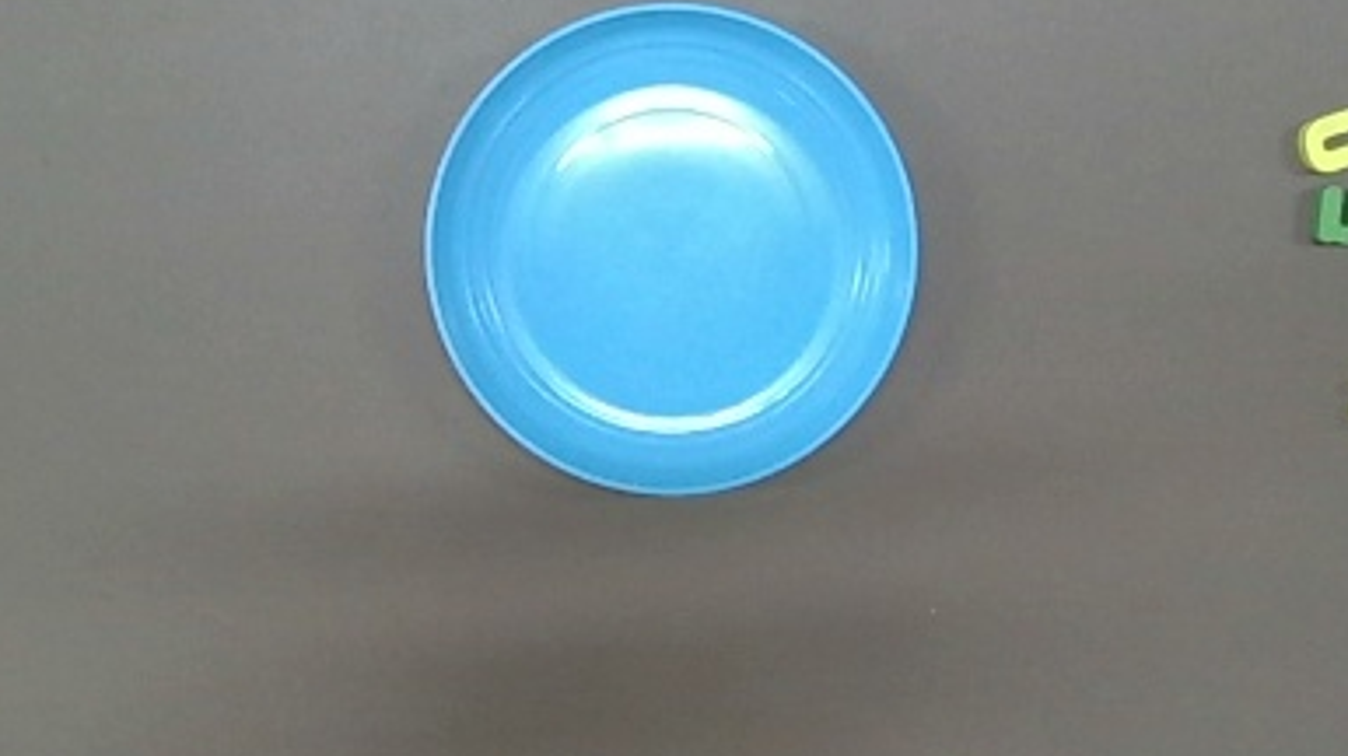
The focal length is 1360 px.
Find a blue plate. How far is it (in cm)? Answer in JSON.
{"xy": [670, 243], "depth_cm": 56.2}
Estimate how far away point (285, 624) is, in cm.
58.7
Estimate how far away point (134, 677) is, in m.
0.59
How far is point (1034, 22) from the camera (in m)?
0.56
